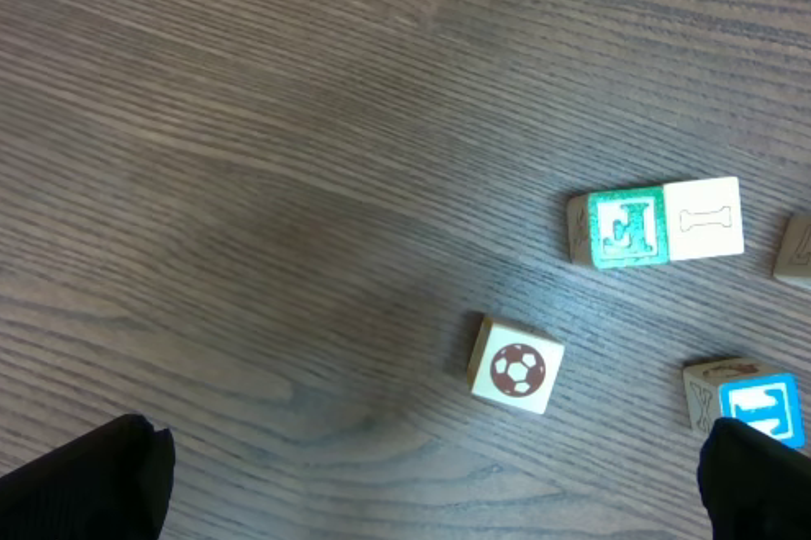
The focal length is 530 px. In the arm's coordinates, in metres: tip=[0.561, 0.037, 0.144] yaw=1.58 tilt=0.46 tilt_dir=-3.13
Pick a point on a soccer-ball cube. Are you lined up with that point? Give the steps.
Soccer-ball cube: at (516, 364)
Spot straight below the gripper: (412, 333)
Error right in the image ≈ 0.042 m
Error up in the image ≈ -0.006 m
Image right, in the arm's axes = (cos(yaw), sin(yaw)) = (cos(1.58), sin(1.58)) = (-0.009, 1.000)
Image up, in the arm's axes = (-sin(yaw), cos(yaw)) = (-1.000, -0.009)
Move = error right × image right + error up × image up = 0.042 × (-0.009, 1.000) + (-0.006) × (-1.000, -0.009) = (0.006, 0.042) m
Target = tip + move = (0.561, 0.037) + (0.006, 0.042) = (0.567, 0.079) m
Length of the move = √(0.006² + 0.042²) = 0.042 m
Lined up (within 0.02 m)? 0.042 ≥ 0.02, so no
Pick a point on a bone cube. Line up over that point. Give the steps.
Bone cube: at (706, 221)
Spot straight below the gripper: (412, 333)
Error right in the image ≈ 0.114 m
Error up in the image ≈ 0.051 m
Image right, in the arm's axes = (cos(yaw), sin(yaw)) = (cos(1.58), sin(1.58)) = (-0.009, 1.000)
Image up, in the arm's axes = (-sin(yaw), cos(yaw)) = (-1.000, -0.009)
Move = error right × image right + error up × image up = 0.114 × (-0.009, 1.000) + 0.051 × (-1.000, -0.009) = (-0.052, 0.114) m
Target = tip + move = (0.561, 0.037) + (-0.052, 0.114) = (0.509, 0.151) m
Length of the move = √((-0.052)² + 0.114²) = 0.125 m
Lined up already (within 0.02 m)? 0.125 ≥ 0.02, so no
